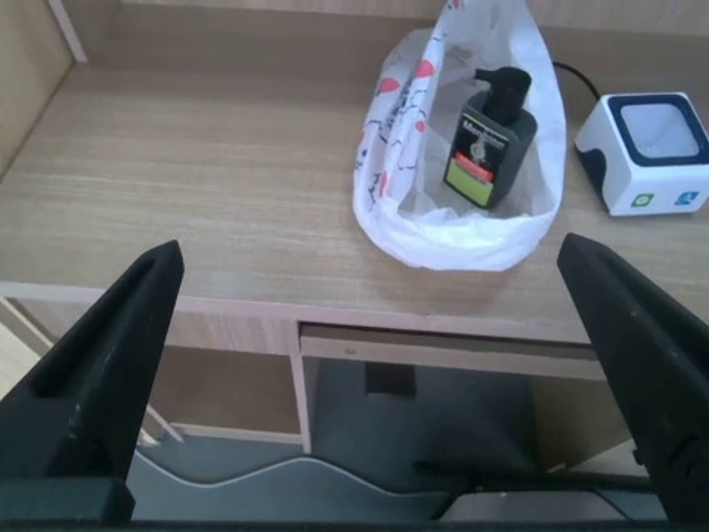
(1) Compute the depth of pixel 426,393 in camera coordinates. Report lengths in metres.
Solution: 1.072 metres
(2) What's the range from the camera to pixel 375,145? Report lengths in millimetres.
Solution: 458 millimetres
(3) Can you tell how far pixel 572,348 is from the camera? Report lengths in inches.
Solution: 19.7 inches
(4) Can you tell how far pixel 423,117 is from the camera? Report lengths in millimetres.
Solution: 455 millimetres
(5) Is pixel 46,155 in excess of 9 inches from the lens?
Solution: yes
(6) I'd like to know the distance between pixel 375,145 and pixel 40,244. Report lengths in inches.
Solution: 12.5 inches
